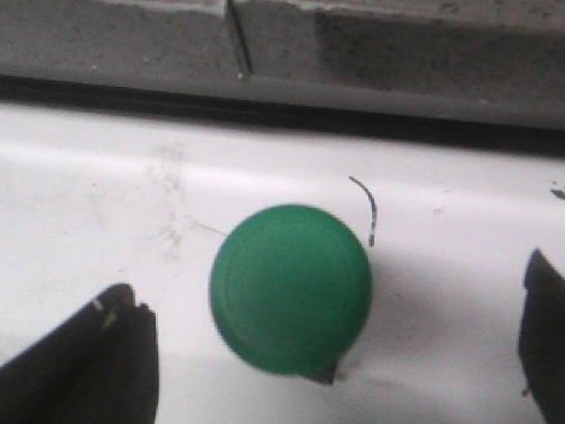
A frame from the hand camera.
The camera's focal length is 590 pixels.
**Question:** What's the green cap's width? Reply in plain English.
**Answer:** My estimate is 1.5 in.

